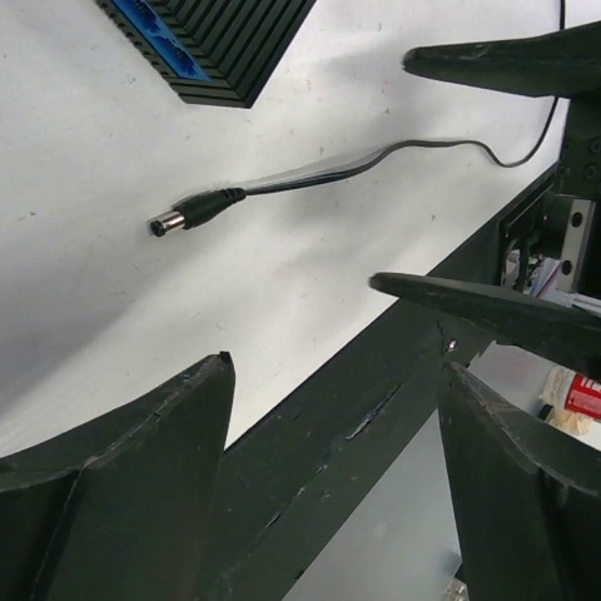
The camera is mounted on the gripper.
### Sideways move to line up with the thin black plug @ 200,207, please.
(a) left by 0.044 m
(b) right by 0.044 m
a

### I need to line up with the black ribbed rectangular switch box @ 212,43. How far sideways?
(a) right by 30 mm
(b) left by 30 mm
b

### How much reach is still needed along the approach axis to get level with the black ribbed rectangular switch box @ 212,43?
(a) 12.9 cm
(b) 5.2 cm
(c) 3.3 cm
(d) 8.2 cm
b

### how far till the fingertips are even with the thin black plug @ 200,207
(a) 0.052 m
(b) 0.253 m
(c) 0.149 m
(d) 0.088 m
a

